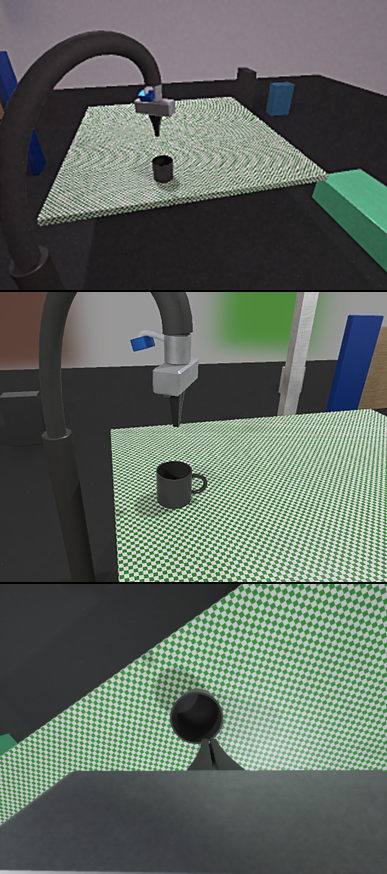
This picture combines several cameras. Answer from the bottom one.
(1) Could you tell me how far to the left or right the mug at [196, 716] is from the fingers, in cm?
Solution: 1.3 cm left
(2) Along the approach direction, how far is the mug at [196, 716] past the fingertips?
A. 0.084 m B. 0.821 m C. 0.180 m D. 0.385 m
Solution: C. 0.180 m
